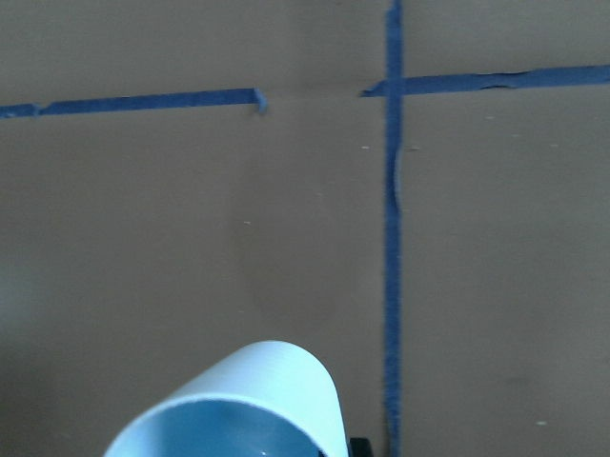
Q1. How far is point (205, 346) to point (116, 154)?
A. 16.2cm
B. 35.7cm
C. 24.0cm
D. 53.0cm
A1. A. 16.2cm

Q2. Determine the distance from point (80, 73) to point (67, 73).
A2. 1.4cm

Q3. Which sits closer to the camera, point (437, 234) or point (116, 154), in this frame?
A. point (437, 234)
B. point (116, 154)
A3. A. point (437, 234)

Q4. depth from camera for point (205, 346)
A. 32.9cm
B. 57.7cm
A4. A. 32.9cm

Q5. From the camera, how far is point (80, 73)?
A. 267.6cm
B. 34.6cm
C. 135.3cm
D. 68.4cm
A5. B. 34.6cm

Q6. Give me the range from the camera to point (254, 334).
A. 72.0cm
B. 31.5cm
C. 47.6cm
A6. B. 31.5cm

